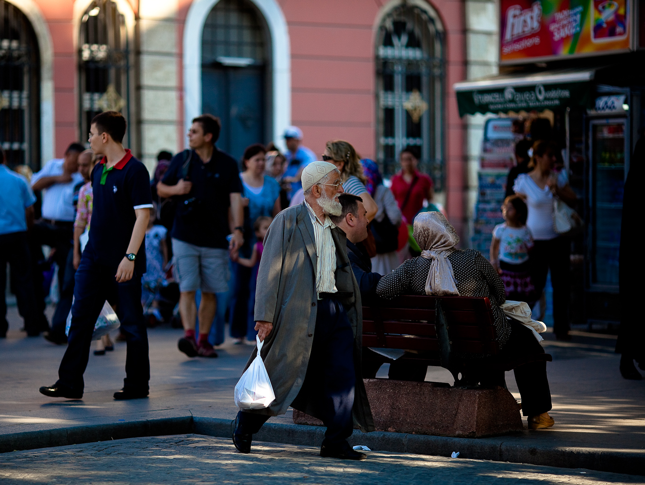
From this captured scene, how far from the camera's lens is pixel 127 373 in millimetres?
14695

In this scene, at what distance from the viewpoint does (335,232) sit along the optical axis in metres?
11.7

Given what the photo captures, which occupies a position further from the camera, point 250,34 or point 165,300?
point 250,34

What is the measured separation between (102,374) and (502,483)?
23.7ft

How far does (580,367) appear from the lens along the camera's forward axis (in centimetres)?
1720

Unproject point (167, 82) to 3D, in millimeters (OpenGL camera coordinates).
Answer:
(-2432, 2516, -32219)

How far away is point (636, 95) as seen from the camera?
20.9 m

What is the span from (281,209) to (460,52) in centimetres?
1441

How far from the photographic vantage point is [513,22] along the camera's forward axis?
25.0m

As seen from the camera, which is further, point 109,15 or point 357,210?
point 109,15

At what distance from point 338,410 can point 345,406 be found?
0.05m

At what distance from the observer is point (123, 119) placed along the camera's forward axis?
50.2 feet

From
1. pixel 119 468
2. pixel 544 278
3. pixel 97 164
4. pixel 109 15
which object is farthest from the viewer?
pixel 109 15

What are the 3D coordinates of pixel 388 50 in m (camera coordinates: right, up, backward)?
(1.13, 3.31, -35.37)

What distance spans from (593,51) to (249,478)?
12821 millimetres

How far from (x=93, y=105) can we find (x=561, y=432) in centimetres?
2070

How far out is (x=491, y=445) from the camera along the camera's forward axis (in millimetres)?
11578

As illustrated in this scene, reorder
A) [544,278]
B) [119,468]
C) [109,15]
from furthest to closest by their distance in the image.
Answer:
1. [109,15]
2. [544,278]
3. [119,468]

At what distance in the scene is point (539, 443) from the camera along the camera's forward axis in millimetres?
11531

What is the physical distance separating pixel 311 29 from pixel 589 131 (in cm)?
1206

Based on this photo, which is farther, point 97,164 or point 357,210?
point 97,164

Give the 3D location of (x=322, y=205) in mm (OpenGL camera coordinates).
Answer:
(1, 209, -11578)

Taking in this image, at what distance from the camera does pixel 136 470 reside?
10906mm
